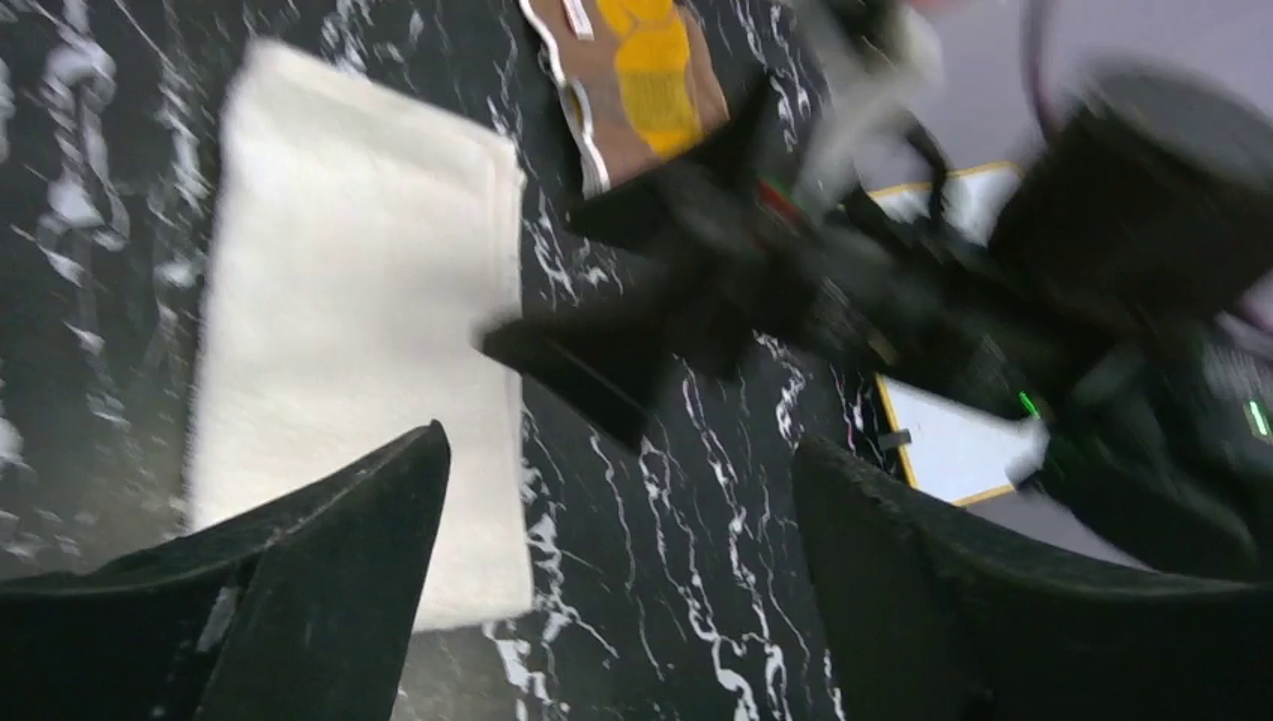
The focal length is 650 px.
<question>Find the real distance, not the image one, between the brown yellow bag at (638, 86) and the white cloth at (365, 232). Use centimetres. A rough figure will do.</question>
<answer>~26 cm</answer>
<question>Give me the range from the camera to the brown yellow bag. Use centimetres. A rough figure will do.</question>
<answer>~50 cm</answer>
